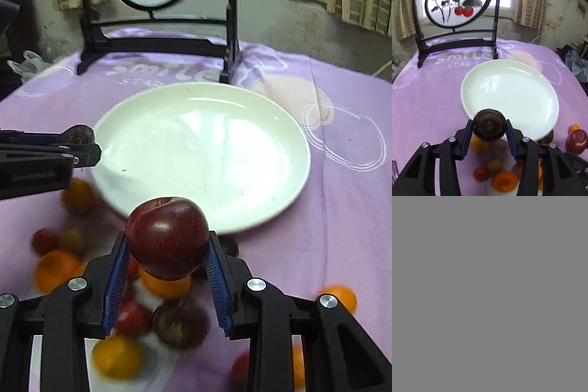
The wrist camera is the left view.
<question>Do you know how wide the dark red plum at (167, 237) is in centimetres?</question>
<answer>4 cm</answer>
<question>farther from camera: the dark red plum at (167, 237) or the plate at (230, 147)?</question>
<answer>the plate</answer>
